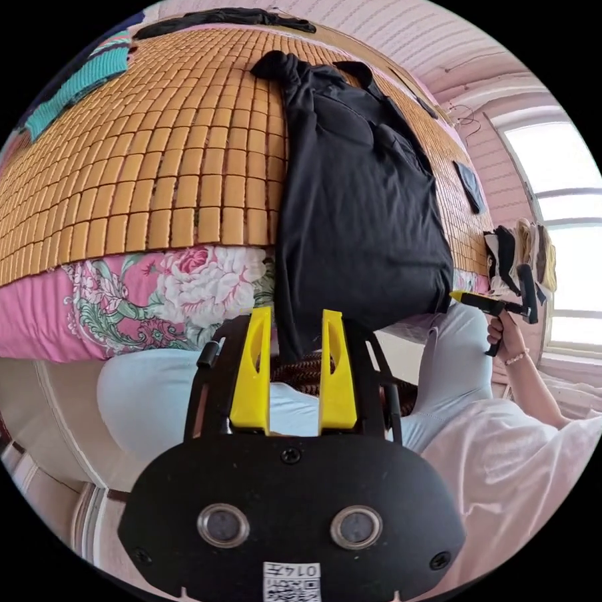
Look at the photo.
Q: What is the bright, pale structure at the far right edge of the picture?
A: A window
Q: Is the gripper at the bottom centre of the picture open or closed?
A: The gripper is open.
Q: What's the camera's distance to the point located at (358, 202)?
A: 25.2 cm
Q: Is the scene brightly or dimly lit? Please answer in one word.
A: Brightly
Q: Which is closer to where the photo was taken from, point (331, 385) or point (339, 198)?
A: Point (331, 385)
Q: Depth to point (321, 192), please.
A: 22.5 cm
